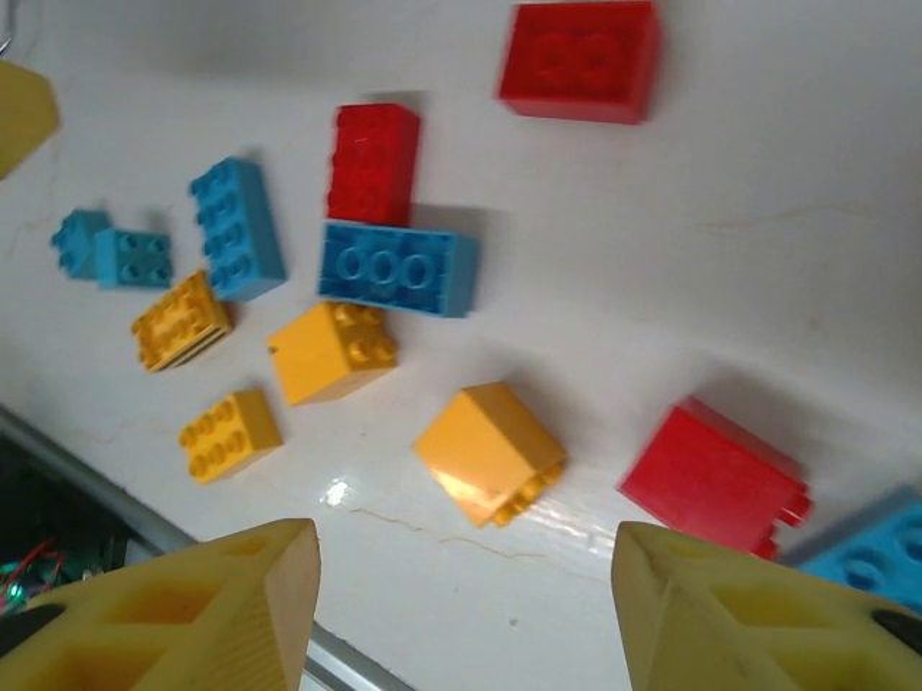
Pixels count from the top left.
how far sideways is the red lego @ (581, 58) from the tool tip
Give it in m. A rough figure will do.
About 0.04 m to the right, I think.

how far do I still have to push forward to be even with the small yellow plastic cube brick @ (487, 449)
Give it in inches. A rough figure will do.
3 in along the approach axis.

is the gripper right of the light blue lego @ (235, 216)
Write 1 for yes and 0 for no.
1

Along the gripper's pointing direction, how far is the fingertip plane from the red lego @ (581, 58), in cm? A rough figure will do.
Estimated 14 cm.

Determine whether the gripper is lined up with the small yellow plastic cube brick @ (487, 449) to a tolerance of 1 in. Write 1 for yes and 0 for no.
0

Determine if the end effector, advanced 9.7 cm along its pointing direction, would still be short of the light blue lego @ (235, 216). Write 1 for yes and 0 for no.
1

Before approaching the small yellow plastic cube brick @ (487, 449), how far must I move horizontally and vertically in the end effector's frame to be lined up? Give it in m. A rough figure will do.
Go 0.01 m to the right and 0.05 m down.

